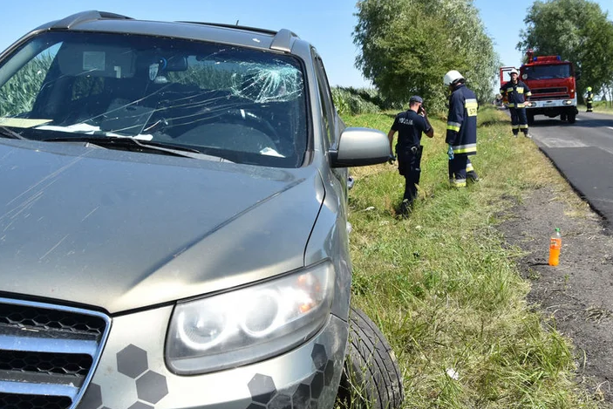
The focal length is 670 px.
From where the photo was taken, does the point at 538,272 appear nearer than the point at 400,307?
No

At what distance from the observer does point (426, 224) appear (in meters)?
8.11

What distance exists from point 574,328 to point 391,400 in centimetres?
213

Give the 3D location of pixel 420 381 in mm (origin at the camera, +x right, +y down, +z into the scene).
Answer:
(595, 920, 3471)

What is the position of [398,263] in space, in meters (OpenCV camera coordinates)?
(0.80, 0.52, 5.83)

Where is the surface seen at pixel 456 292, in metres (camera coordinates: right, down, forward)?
(1.11, 0.65, 4.91)

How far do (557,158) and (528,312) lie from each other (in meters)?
9.82

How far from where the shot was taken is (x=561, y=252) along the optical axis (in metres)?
6.24

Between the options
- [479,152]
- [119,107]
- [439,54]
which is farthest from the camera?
[439,54]

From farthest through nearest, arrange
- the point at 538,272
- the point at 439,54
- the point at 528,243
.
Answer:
the point at 439,54
the point at 528,243
the point at 538,272

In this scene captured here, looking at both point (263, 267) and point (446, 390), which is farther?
point (446, 390)

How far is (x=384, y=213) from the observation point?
9442 mm

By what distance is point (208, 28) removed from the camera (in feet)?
12.9

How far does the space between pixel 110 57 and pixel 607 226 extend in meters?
5.69

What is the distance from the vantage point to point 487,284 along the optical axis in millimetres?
4897

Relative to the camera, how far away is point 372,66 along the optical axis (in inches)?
1997

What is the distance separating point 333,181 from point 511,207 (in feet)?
20.4

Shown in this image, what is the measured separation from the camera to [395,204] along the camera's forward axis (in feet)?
33.6

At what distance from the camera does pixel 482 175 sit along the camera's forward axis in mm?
12004

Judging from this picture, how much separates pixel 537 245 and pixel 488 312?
2273 millimetres

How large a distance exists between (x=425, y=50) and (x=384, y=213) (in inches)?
1202

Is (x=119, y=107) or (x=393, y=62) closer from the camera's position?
(x=119, y=107)

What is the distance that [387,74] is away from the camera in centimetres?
4001
